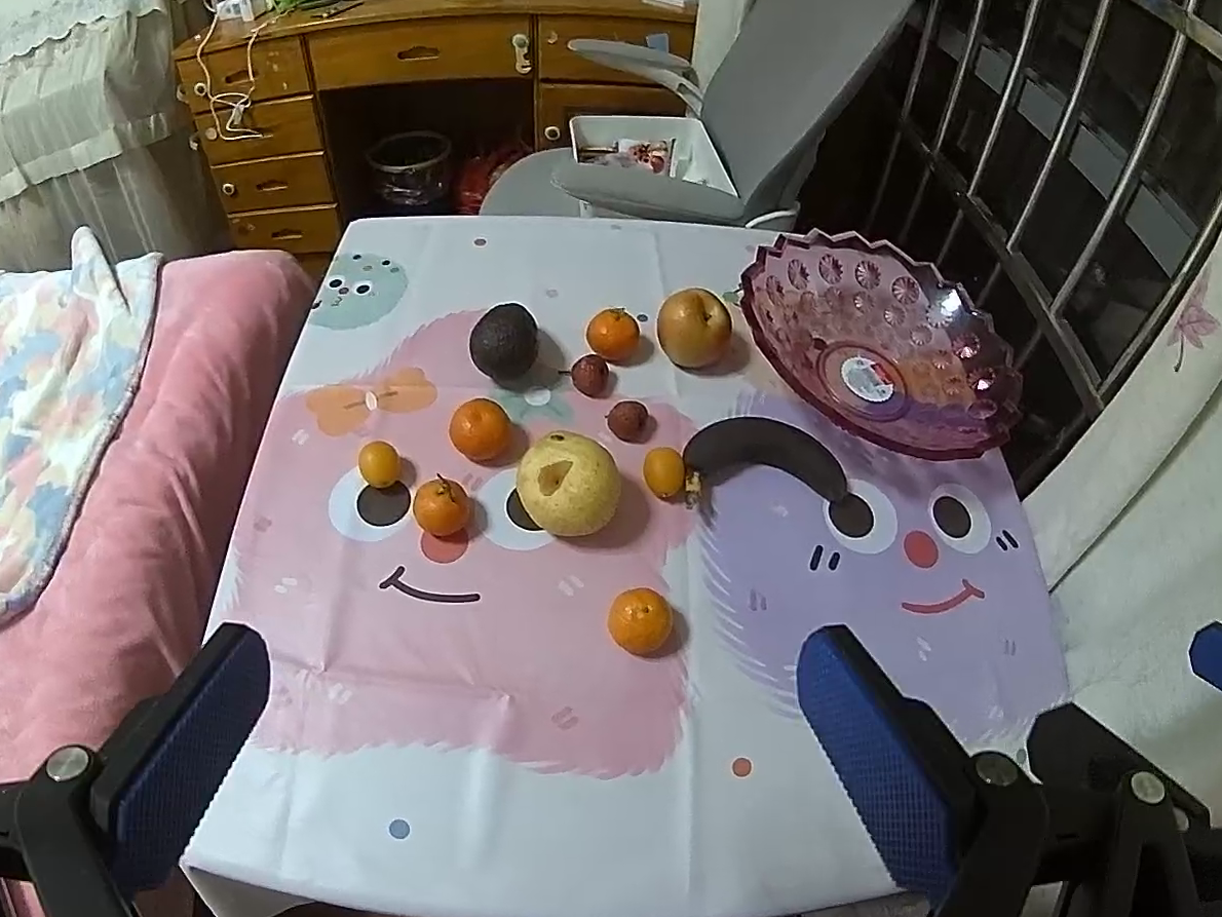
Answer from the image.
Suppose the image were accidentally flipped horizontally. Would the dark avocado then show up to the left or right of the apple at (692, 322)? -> Right
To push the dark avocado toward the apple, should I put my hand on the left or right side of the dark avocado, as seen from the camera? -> Left
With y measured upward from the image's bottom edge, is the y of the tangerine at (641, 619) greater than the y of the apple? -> No
